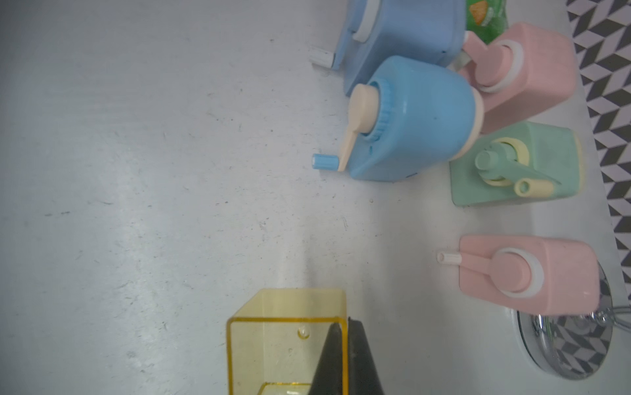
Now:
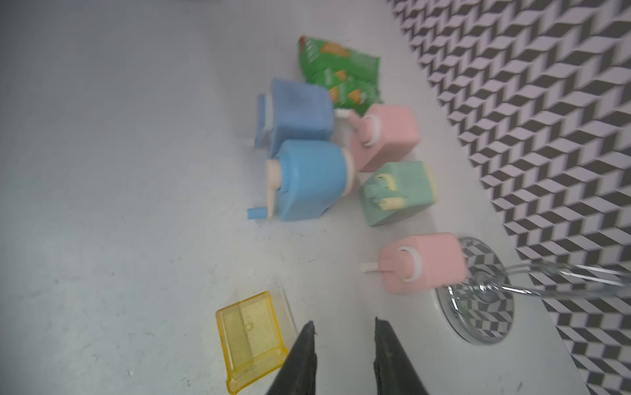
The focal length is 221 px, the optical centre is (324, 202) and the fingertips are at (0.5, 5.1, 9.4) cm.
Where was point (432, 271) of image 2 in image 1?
[556, 294]
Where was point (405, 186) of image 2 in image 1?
[544, 163]
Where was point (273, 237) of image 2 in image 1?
[338, 196]
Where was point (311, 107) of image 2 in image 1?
[436, 9]
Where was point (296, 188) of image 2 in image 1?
[396, 136]
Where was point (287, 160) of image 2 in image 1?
[391, 88]
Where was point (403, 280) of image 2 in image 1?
[502, 292]
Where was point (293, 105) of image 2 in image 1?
[411, 1]
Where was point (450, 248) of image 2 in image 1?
[586, 267]
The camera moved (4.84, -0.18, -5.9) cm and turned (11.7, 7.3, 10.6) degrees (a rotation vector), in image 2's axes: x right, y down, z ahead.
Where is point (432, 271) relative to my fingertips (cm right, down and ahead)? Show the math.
Match in image 1: (556, 294)
Lens distortion: small
Corrected for the turn = (556, 294) rotated by (-11.7, -7.3, -10.6) degrees = (535, 294)
Parallax in x = 535 - 432 = 103 px
Pixels from centre = 535 - 324 = 211 px
Depth = (focal length * move right - pixels from centre * move ahead) / parallax = (221 * 4.84 - 211 * (-5.9)) / 103 = (1069.64 - (-1244.9)) / 103 = 2314.54 / 103 = 22.5 cm
Right of the camera ≈ 10.9 cm
Down from the camera ≈ 6.6 cm
From the fingertips = (right, down, depth) - fingertips = (10.9, 6.6, 22.5) - (0.5, 5.1, 9.4) = (10.4, 1.5, 13.1) cm
Would the fingertips close on that exact spot? no
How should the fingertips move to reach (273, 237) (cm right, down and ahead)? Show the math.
Match in image 1: (338, 196)
Lens distortion: small
Corrected for the turn = (338, 196) rotated by (-11.7, -7.3, -10.6) degrees = (313, 241)
Parallax in x = 313 - 273 = 40 px
Pixels from centre = 313 - 324 = -11 px
Depth = (focal length * move right - pixels from centre * move ahead) / parallax = (221 * 4.84 - (-11) * (-5.9)) / 40 = (1069.64 - 64.9) / 40 = 1004.74 / 40 = 25.1 cm
Right of the camera ≈ -5.8 cm
Down from the camera ≈ 3.7 cm
From the fingertips = (right, down, depth) - fingertips = (-5.8, 3.7, 25.1) - (0.5, 5.1, 9.4) = (-6.3, -1.4, 15.7) cm
Would the fingertips close on that exact spot? no
